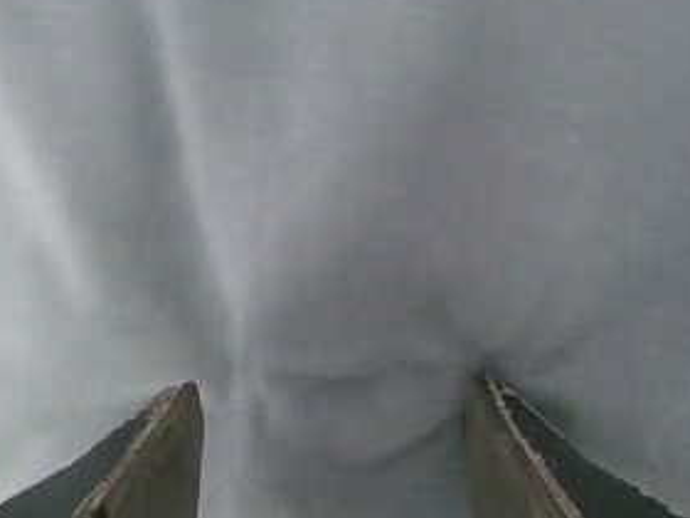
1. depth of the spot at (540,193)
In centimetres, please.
About 15.6cm from the camera.
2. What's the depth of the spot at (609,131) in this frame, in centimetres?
I'd estimate 15.2cm.
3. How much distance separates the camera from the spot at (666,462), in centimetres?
I'd estimate 15.6cm.
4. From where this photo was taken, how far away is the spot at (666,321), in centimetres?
I'd say 15.3cm.
